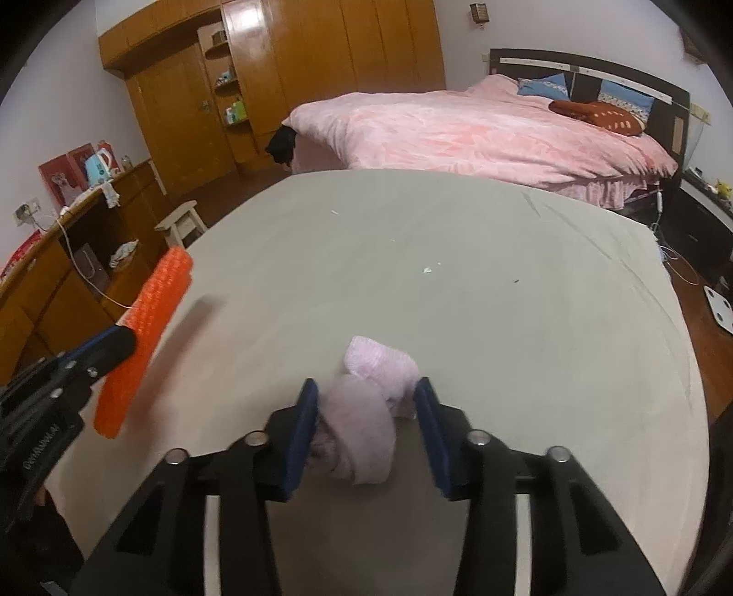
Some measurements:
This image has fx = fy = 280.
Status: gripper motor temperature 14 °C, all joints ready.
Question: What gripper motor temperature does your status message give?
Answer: The gripper motor temperature is 14 °C.

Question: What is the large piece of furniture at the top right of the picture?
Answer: It is a bed with a pink and white cover.

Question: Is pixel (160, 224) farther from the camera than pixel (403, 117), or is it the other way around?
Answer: Pixel (160, 224), by depth.

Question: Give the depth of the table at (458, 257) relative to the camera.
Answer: Estimated at 21.2 cm.

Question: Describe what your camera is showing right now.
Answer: My gripper's dark fingers are around a crumpled pale pink wad on a light-coloured tabletop, with another gripper holding something orange on the left and a bed and wooden cabinets in the background.

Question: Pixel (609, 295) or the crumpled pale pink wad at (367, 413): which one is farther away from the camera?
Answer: Pixel (609, 295).

